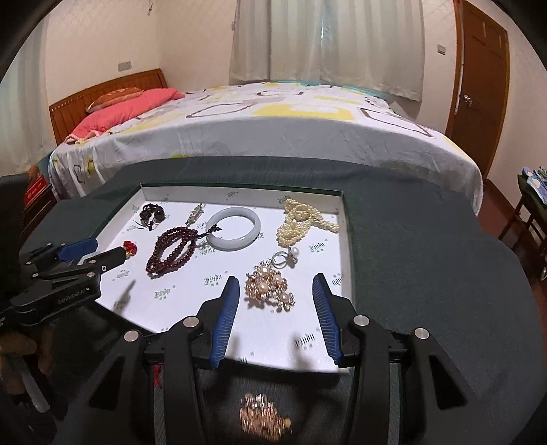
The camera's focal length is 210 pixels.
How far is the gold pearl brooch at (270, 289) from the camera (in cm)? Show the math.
True size ≈ 3.4 cm
Edges: (257, 301), (283, 278)
Apparent size = sqrt((283 - 257)^2 + (301 - 278)^2) = 35 px
Distance = focal length * true size / apparent size = 210 * 3.4 / 35 = 20.4 cm
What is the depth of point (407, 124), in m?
0.485
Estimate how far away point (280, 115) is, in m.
0.433
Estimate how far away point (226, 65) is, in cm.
144.9
